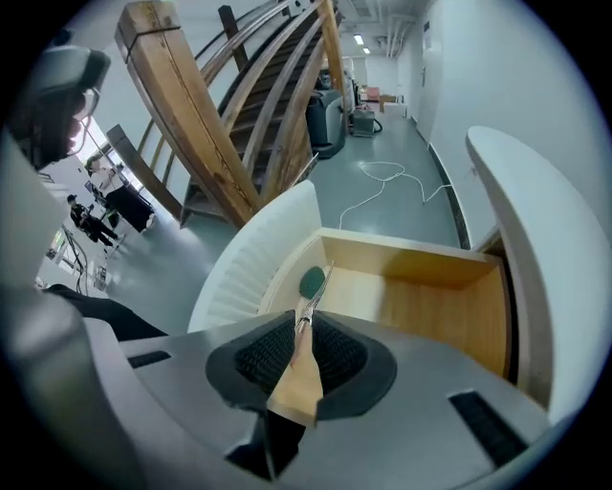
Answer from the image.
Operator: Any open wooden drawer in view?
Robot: yes
